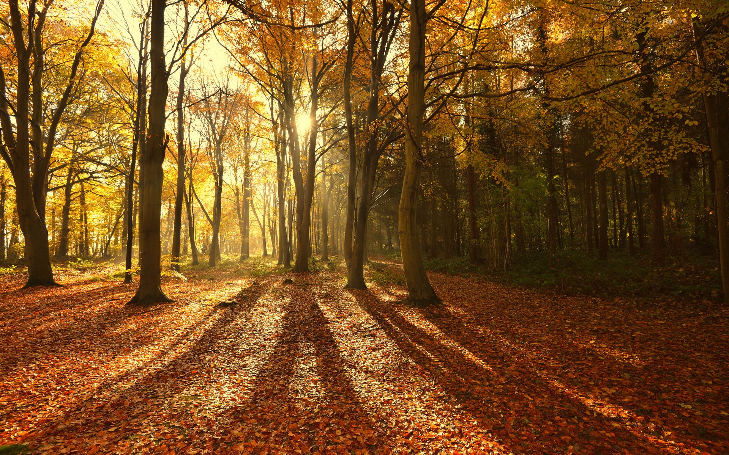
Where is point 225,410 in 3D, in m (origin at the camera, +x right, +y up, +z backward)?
(-1.67, -2.20, -3.56)

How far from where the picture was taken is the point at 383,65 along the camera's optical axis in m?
10.6

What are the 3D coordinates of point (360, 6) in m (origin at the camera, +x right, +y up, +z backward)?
(-0.12, 7.28, -9.73)

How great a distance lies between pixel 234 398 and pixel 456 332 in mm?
4365

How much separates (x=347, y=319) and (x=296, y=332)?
4.45 ft

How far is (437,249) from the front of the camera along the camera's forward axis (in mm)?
27531

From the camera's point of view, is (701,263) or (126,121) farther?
(126,121)

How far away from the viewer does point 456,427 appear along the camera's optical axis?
128 inches

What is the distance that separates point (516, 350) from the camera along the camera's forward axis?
206 inches

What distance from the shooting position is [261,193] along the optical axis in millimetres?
39781

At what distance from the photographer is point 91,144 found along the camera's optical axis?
56.3ft

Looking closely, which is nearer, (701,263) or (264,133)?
(701,263)

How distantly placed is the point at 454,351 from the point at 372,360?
1.49m

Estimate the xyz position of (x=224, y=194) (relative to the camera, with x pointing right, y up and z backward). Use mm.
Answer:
(-20081, 4714, -42469)

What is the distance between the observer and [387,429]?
3.25 m

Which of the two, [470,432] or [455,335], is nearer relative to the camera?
[470,432]

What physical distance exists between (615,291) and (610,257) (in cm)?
942

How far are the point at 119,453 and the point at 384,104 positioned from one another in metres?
10.7

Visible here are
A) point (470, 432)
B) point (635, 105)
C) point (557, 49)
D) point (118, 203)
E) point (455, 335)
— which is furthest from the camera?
point (118, 203)

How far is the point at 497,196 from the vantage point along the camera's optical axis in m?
14.3

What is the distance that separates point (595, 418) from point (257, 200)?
42842 mm

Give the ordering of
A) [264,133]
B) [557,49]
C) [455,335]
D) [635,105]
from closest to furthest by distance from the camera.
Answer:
1. [455,335]
2. [635,105]
3. [557,49]
4. [264,133]

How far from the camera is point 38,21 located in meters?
10.4
